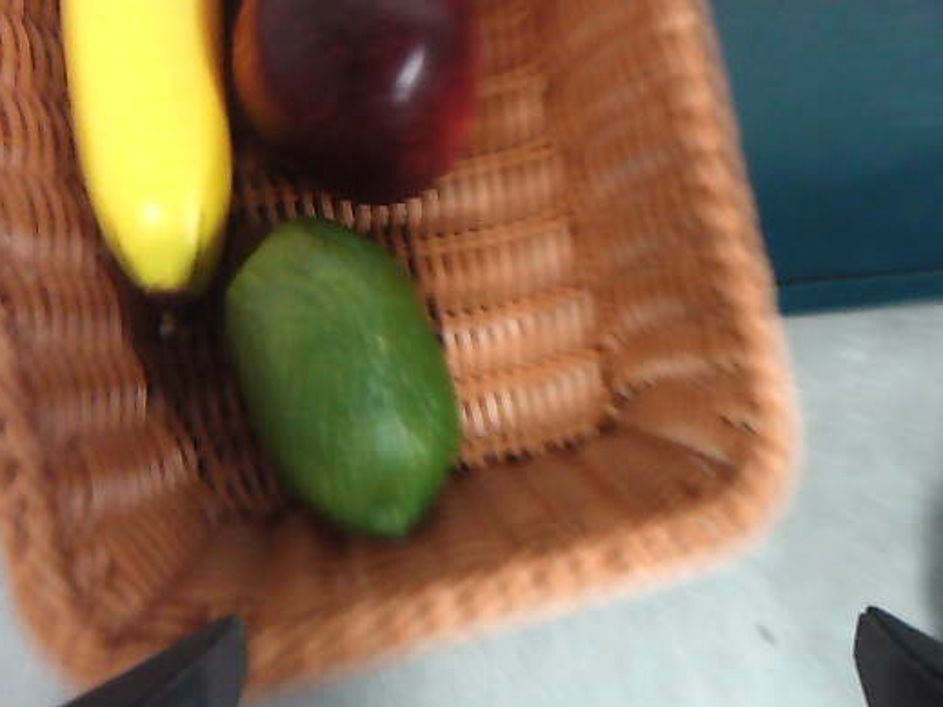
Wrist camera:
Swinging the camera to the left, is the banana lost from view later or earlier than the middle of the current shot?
later
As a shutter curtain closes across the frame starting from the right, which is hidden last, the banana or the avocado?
the banana
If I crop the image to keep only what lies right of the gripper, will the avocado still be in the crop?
no
